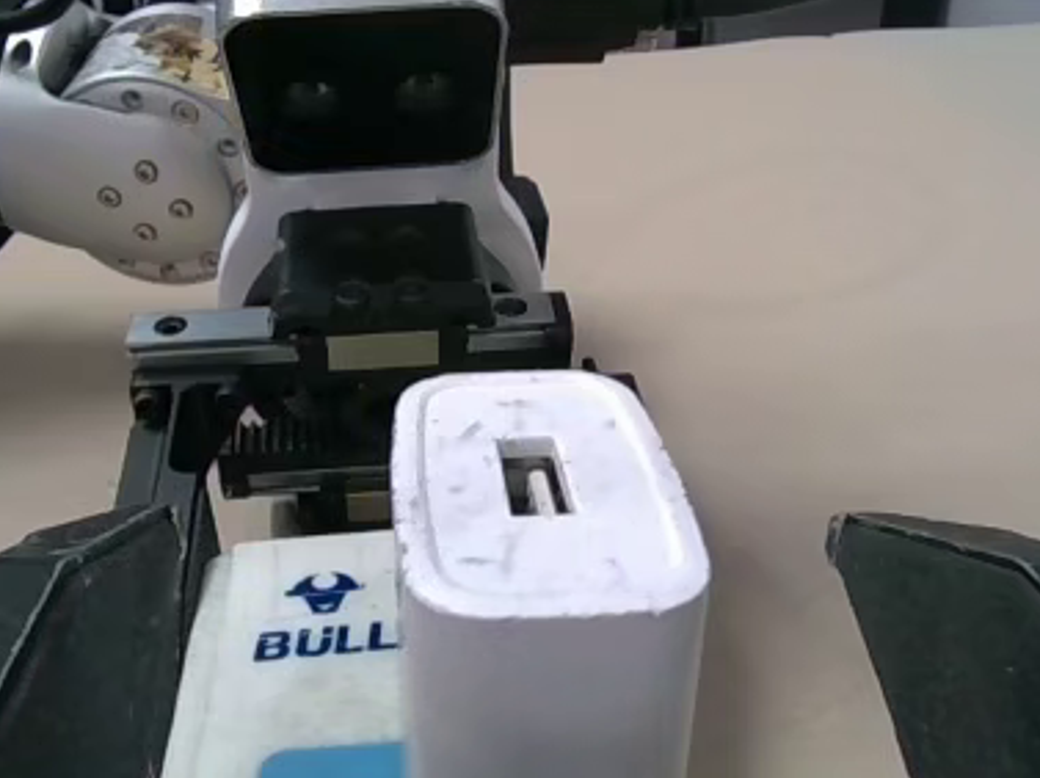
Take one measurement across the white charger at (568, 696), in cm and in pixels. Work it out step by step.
Physical span ≈ 2.1 cm
Endpoints: (403, 703), (695, 691)
Span in pixels = √((695 − 403)² + (703 − 691)²) = 292 px
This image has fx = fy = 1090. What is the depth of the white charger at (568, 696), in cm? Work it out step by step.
Depth = focal length × physical span / span in pixels = 1090 × 2.1 / 292 = 7.8 cm
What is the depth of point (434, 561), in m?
0.08
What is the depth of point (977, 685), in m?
0.08
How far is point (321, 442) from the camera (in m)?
0.19
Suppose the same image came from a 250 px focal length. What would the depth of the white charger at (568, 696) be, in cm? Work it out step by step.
Depth = focal length × physical span / span in pixels = 250 × 2.1 / 292 = 1.8 cm
